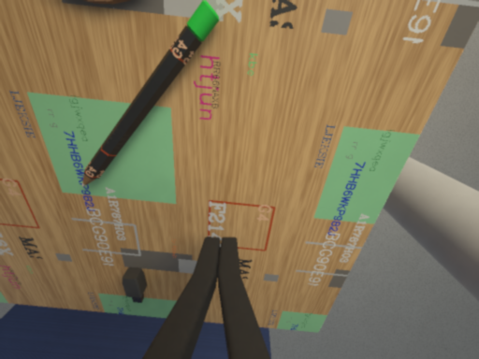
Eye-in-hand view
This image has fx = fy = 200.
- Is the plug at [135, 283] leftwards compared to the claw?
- yes
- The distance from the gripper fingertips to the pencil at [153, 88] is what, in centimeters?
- about 9.6 centimeters
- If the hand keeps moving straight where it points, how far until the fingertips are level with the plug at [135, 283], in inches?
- about 0.7 inches
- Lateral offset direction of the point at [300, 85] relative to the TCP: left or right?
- right
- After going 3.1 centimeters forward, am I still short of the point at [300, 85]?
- no
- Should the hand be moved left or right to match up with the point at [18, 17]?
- left
